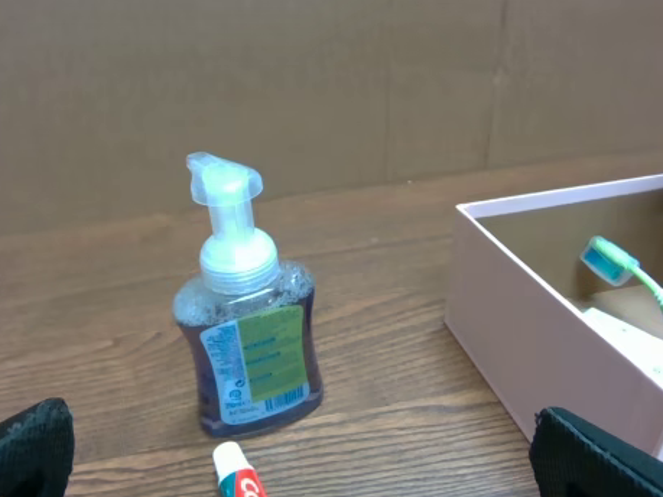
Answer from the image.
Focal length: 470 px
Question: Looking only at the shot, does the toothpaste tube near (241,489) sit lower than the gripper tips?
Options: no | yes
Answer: yes

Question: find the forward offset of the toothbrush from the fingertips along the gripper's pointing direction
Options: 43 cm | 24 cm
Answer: 24 cm

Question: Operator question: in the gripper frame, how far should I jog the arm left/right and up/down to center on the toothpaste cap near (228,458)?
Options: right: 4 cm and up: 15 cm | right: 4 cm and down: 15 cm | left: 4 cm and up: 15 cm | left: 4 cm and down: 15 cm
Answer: left: 4 cm and down: 15 cm

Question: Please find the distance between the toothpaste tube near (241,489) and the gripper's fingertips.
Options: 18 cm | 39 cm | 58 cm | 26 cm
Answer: 18 cm

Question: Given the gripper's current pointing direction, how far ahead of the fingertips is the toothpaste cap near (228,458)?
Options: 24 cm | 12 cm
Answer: 12 cm

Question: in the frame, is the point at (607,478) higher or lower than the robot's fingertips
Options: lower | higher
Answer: lower

